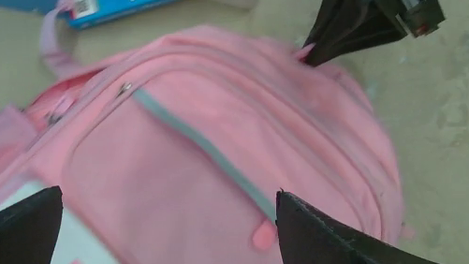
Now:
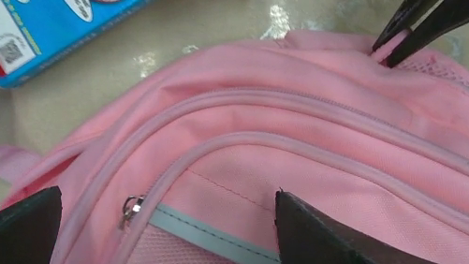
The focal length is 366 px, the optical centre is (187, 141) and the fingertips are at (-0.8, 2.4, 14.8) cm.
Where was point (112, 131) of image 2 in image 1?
[126, 56]
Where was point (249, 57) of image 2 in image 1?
[220, 34]
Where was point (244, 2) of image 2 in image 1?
[239, 18]
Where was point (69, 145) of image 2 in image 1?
[102, 63]
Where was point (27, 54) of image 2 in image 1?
[91, 10]
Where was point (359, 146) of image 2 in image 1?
[259, 94]
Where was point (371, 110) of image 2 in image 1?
[277, 81]
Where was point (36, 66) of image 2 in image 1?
[94, 18]
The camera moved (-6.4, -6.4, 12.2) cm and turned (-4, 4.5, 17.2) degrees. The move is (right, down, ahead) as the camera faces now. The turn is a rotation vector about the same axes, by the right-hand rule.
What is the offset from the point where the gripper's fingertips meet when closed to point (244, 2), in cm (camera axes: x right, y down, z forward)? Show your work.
Match in image 1: (239, 18)
Lens distortion: small
Without the rotation = (239, 18) rotated by (4, -4.5, -17.2) degrees = (168, -16)
Disparity in x = 168 − 244 = -76 px
Pixels from centre = 168 − 187 = -19 px
Depth = (focal length × move right − pixels from centre × move ahead) / disparity = (366 × (-6.4) − (-19) × 12.2) / (-76) = (-2342.4 − (-231.8)) / (-76) = -2110.6 / (-76) = 27.8 cm
Right of the camera = (x − centre x) × depth / focal length = (244 − 187) × 27.8 / 366 = 4.3 cm
Down from the camera = (y − centre y) × depth / focal length = (2 − 141) × 27.8 / 366 = -10.6 cm
From the fingertips = (right, down, depth) − fingertips = (4.3, -10.6, 27.8) − (-0.8, 2.4, 14.8) = (5.1, -13.0, 13.0) cm
Would the fingertips close on that exact spot? no
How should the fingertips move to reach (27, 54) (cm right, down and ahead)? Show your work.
Match in image 1: (91, 10)
Lens distortion: small
Without the rotation = (91, 10) rotated by (4, -4.5, -17.2) degrees = (16, 18)
Disparity in y = 18 − 54 = -36 px
Pixels from centre = 18 − 141 = -123 px
Depth = (focal length × move down − pixels from centre × move ahead) / disparity = (366 × (-6.4) − (-123) × 12.2) / (-36) = (-2342.4 − (-1500.6)) / (-36) = -841.8 / (-36) = 23.4 cm
Right of the camera = (x − centre x) × depth / focal length = (27 − 187) × 23.4 / 366 = -10.2 cm
Down from the camera = (y − centre y) × depth / focal length = (54 − 141) × 23.4 / 366 = -5.6 cm
From the fingertips = (right, down, depth) − fingertips = (-10.2, -5.6, 23.4) − (-0.8, 2.4, 14.8) = (-9.4, -8.0, 8.6) cm
Would the fingertips close on that exact spot? no
